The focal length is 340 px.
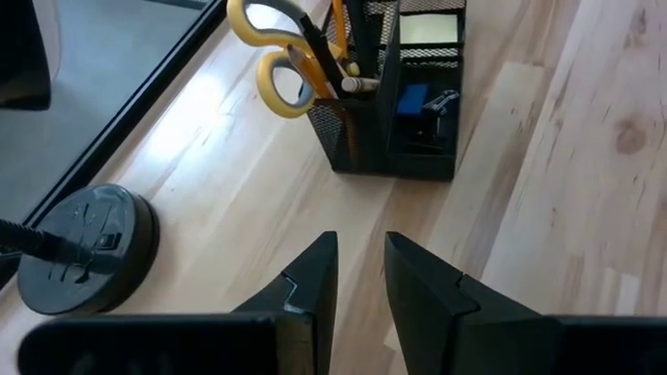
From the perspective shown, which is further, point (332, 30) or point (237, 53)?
point (237, 53)

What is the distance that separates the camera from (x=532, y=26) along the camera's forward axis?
333mm

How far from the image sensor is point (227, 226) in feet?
1.02

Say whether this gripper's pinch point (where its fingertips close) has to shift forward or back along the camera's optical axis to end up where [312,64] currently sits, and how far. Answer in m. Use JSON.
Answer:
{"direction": "forward", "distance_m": 0.094}

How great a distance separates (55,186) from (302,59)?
1.129 feet

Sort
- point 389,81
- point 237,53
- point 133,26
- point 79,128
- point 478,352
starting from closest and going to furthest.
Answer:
1. point 478,352
2. point 389,81
3. point 237,53
4. point 79,128
5. point 133,26

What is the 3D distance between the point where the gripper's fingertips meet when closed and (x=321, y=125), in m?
0.15

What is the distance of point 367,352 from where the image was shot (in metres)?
0.24

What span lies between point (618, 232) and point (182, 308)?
33.9 centimetres

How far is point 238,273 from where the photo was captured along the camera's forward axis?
0.942 ft

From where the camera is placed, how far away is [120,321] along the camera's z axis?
0.03 meters

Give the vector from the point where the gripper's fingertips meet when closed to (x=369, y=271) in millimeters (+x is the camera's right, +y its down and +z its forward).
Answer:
(16, 44, 153)

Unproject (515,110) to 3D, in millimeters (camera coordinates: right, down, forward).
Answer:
(158, -70, 296)

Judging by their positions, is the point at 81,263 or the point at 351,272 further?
the point at 81,263

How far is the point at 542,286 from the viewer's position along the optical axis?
0.754 ft

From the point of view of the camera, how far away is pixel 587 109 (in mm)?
280

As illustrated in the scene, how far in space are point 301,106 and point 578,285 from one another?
0.714 feet

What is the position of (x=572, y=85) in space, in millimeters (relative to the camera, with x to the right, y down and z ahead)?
(208, -92, 293)

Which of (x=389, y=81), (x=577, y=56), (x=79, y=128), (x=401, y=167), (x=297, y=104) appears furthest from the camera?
(x=79, y=128)

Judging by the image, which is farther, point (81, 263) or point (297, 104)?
point (81, 263)

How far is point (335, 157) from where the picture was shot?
0.931 feet

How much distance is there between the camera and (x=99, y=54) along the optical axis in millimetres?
2245

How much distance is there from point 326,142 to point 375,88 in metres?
0.06

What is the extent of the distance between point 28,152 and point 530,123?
8.434 feet

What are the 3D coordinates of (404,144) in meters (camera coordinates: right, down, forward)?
(0.058, -0.039, 0.287)

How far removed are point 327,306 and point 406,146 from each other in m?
0.23

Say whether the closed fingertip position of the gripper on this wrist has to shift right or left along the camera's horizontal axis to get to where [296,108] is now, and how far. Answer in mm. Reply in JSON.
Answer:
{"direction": "left", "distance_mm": 33}
